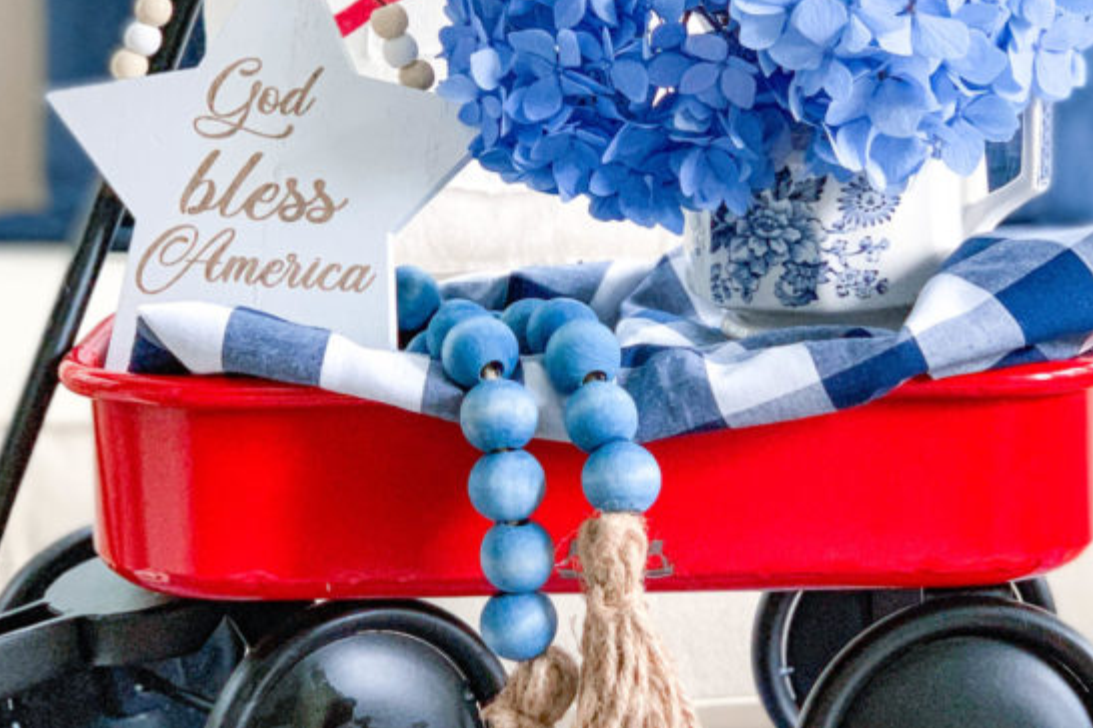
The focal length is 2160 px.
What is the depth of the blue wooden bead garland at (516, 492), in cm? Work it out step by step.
Endpoints: (408, 271), (514, 664)
True size ≈ 15.2 cm
Size in the image = sqrt((514 - 408)^2 + (664 - 271)^2) = 407 px
Depth = focal length * true size / size in the image = 2160 * 15.2 / 407 = 80.7 cm
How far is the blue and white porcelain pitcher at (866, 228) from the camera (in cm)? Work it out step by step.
Endpoints: (684, 286), (1048, 187)
True size ≈ 15.7 cm
Size in the image = sqrt((1048 - 684)^2 + (286 - 187)^2) = 377 px
Depth = focal length * true size / size in the image = 2160 * 15.7 / 377 = 90.0 cm
